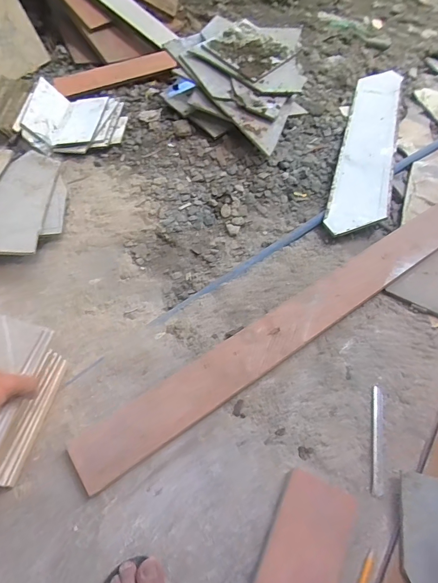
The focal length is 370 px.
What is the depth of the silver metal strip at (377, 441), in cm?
61.8
